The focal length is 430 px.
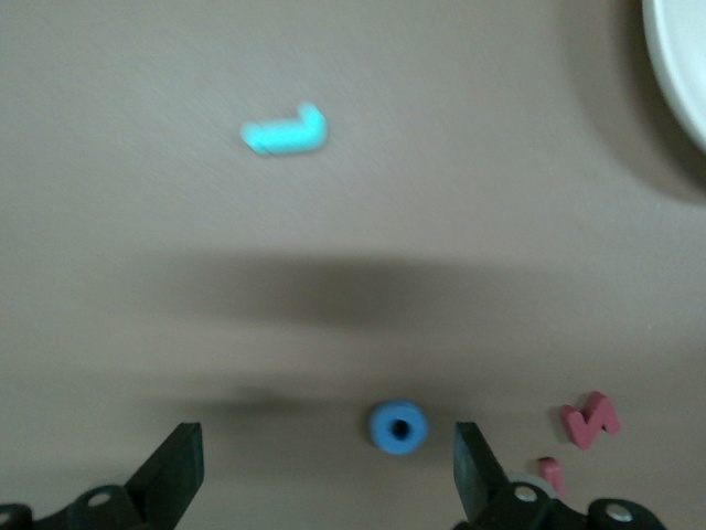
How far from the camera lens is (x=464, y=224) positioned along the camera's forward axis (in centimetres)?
19.8

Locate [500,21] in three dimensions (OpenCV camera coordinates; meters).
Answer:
(0.063, -0.108, 0.185)

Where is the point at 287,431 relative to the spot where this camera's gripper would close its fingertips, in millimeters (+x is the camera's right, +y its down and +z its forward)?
(-23, 15, 41)

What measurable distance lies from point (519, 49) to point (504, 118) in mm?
30

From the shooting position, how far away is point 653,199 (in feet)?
0.674

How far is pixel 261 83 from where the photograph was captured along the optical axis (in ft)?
0.590

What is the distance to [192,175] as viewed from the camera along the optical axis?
0.183m

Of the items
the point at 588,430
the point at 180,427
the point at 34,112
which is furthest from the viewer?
the point at 588,430

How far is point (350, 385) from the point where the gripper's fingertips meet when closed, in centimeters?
4.2

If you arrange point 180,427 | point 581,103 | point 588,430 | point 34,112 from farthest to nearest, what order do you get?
point 588,430
point 581,103
point 34,112
point 180,427

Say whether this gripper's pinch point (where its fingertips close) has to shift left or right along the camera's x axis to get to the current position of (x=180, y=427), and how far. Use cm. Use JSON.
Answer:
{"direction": "left", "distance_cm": 4.9}

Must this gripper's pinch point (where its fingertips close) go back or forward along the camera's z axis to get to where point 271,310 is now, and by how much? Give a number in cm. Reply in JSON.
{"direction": "forward", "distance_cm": 3.1}

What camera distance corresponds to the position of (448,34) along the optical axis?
0.184 meters

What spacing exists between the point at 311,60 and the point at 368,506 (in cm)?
21.3

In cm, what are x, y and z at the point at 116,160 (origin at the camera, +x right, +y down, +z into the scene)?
(-10.1, -4.6, 17.9)

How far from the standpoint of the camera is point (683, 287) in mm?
215

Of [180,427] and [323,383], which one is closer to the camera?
[180,427]

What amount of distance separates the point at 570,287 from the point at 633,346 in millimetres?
49

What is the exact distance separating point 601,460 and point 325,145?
0.217 metres

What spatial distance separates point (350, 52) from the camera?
0.181 meters

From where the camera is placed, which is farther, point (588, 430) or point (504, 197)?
point (588, 430)

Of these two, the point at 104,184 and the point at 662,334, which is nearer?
the point at 104,184

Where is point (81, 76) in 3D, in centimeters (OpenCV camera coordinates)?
(-11.2, -7.9, 17.3)

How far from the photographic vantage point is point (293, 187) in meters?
0.188

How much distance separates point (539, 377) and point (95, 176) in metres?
0.226

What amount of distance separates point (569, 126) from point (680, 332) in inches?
4.84

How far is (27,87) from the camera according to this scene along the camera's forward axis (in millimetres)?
172
